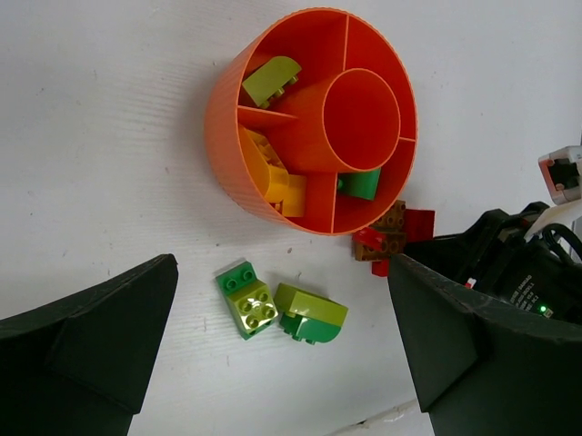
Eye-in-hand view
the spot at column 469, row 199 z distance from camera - 0.467 metres.
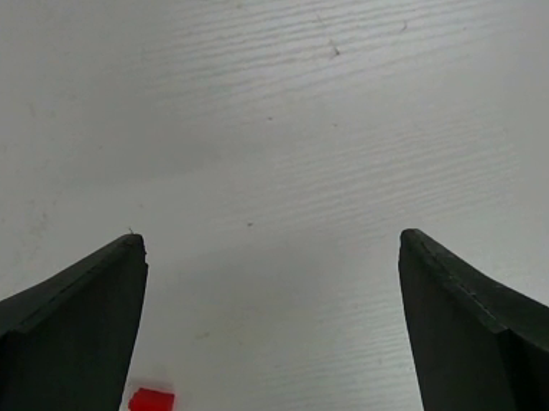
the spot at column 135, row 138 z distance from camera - 0.294 metres.
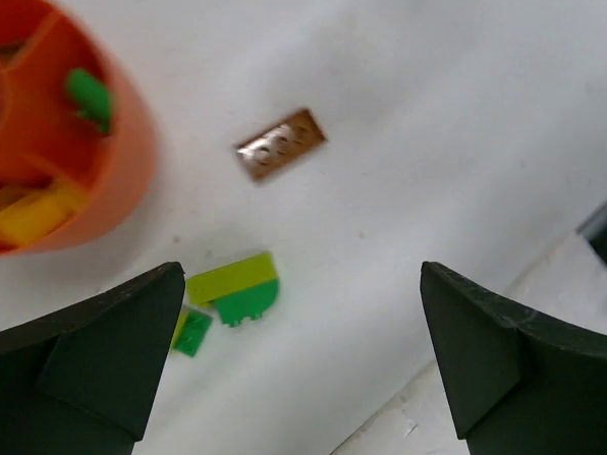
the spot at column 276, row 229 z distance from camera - 0.314 metres.
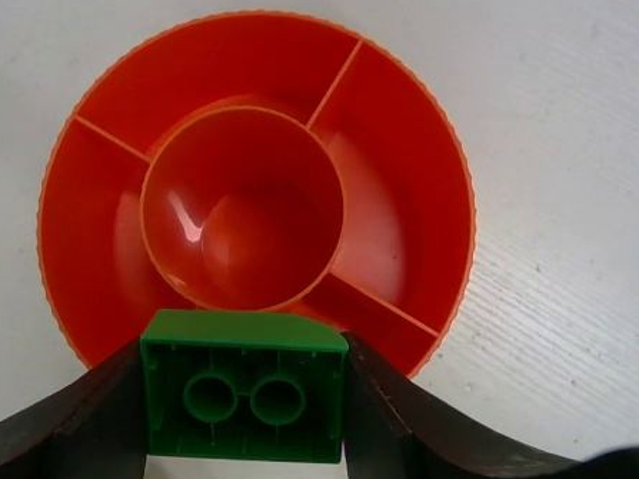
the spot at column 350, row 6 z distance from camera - 0.300 metres.
